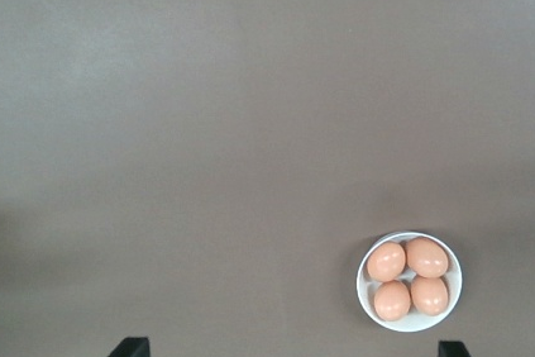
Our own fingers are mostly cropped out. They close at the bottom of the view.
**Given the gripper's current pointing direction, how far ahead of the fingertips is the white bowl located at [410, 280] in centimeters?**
39.2 cm.

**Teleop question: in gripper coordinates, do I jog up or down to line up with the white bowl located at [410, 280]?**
Down.

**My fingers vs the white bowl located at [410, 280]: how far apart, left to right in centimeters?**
Right 10.7 cm.

